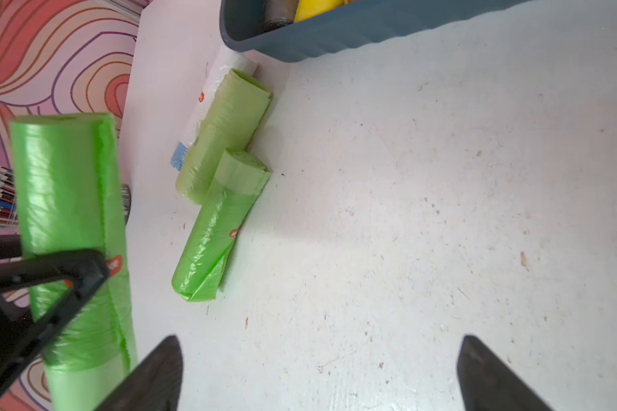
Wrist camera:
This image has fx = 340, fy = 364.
(1) Estimate how far the held roll seen at 70,195 sits to the left or right of the gripper tips.
Solution: 4.6 inches to the left
(2) How far must the end effector move forward until its tips are level with the held roll seen at 70,195?
Solution: approximately 2.9 inches
